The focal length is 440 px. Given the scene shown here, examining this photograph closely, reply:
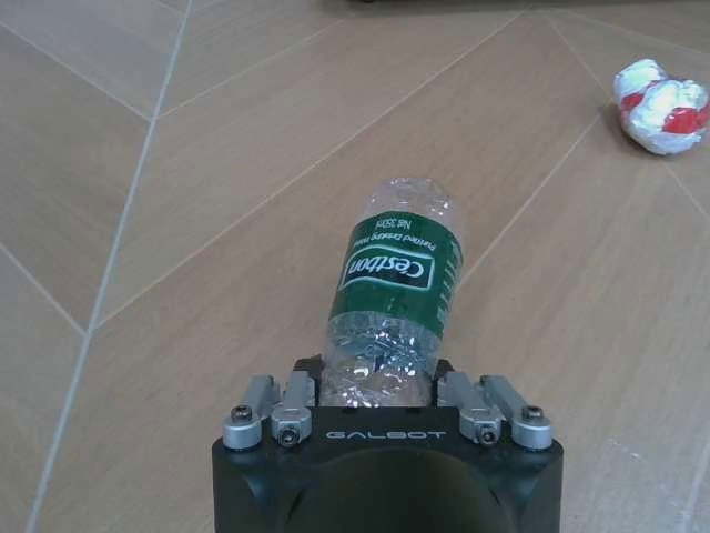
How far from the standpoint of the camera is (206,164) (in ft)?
1.078

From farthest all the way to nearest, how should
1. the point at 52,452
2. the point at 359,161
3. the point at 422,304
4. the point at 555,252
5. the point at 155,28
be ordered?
1. the point at 155,28
2. the point at 359,161
3. the point at 555,252
4. the point at 52,452
5. the point at 422,304

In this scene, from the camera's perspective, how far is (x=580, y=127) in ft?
1.171

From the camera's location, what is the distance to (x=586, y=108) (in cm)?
37.2

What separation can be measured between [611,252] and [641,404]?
10.1 cm

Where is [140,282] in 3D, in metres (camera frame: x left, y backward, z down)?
(0.129, -0.267, 0.008)

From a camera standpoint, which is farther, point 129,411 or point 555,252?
point 555,252

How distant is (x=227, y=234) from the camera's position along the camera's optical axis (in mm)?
289

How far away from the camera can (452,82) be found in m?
0.394

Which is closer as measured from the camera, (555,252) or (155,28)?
(555,252)

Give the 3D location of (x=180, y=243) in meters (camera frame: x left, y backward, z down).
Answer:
(0.111, -0.285, -0.017)

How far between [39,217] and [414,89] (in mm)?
312

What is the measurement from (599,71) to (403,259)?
0.368 metres

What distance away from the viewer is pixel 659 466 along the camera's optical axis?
20.6 centimetres

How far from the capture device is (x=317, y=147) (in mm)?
340

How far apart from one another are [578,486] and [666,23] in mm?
504

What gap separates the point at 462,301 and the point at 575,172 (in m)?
0.152

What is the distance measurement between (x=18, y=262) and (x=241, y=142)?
17.2 centimetres

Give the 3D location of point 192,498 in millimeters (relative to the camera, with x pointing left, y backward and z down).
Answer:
(73, -199, 105)

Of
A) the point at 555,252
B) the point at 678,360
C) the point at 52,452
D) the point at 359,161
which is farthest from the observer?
the point at 359,161

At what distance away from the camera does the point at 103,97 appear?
1.241 ft

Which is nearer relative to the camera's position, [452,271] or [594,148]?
[452,271]

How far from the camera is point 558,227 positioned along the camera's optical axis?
0.961 feet
